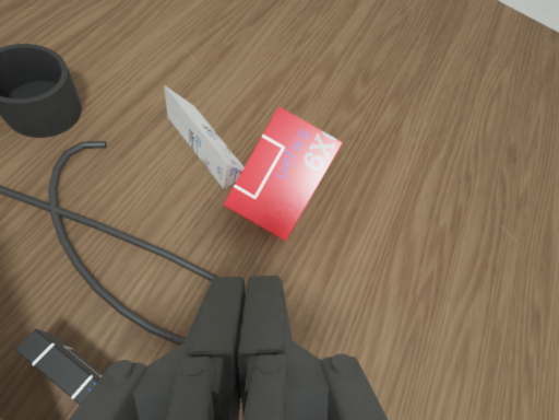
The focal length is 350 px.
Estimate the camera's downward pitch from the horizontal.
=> 62°
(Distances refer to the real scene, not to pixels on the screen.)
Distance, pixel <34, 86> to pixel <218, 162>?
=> 7 in
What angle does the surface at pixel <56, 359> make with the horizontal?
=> 0°
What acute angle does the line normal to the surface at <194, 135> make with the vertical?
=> 89°
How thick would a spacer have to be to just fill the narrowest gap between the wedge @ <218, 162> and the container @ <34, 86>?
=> 3 in
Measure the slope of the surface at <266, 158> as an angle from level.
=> 32°
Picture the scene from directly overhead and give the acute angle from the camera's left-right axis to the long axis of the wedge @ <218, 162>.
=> 51°
